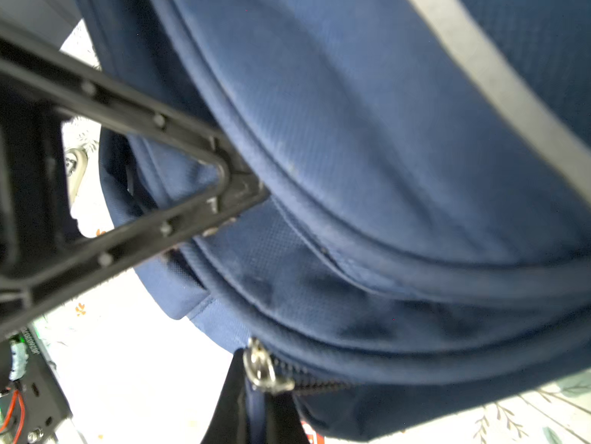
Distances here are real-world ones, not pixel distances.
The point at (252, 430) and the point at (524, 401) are 21.7 centimeters apart.
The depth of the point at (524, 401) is 19.7 centimeters.
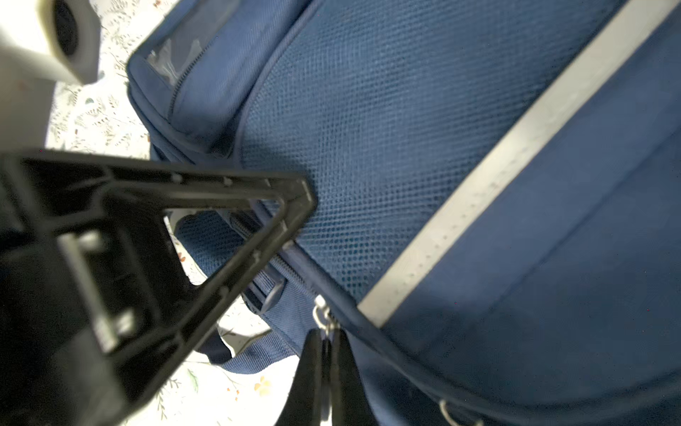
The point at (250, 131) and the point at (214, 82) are 3.8 centimeters apart.
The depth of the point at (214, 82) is 12.7 centimeters.
